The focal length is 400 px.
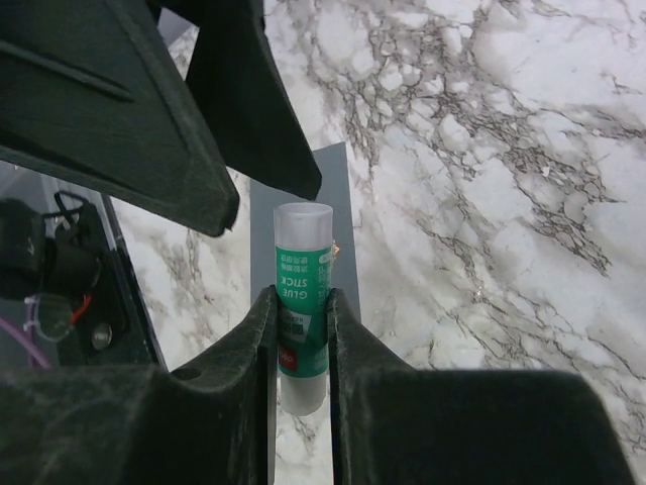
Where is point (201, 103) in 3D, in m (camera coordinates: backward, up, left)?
(-0.175, 0.063, 0.055)

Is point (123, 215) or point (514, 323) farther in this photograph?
point (123, 215)

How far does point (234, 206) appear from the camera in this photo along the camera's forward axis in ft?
0.310

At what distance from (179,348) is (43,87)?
365mm

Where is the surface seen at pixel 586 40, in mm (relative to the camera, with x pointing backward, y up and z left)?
(-332, 173, -222)

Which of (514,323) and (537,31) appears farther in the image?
(537,31)

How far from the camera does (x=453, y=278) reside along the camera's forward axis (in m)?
0.324

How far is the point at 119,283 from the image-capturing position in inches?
18.28

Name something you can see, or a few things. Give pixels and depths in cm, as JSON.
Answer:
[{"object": "glue stick", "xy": [303, 265], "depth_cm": 12.9}]

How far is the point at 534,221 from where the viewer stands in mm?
311

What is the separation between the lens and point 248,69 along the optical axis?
16.9 centimetres

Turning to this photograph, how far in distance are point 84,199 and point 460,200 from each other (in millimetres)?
482

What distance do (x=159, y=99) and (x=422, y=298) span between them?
28.0 cm

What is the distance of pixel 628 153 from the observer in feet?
0.978

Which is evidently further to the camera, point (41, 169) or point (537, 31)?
point (537, 31)

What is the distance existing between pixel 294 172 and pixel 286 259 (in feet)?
0.188

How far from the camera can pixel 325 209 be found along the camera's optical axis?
0.432ft

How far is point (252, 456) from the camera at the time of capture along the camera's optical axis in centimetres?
6.5
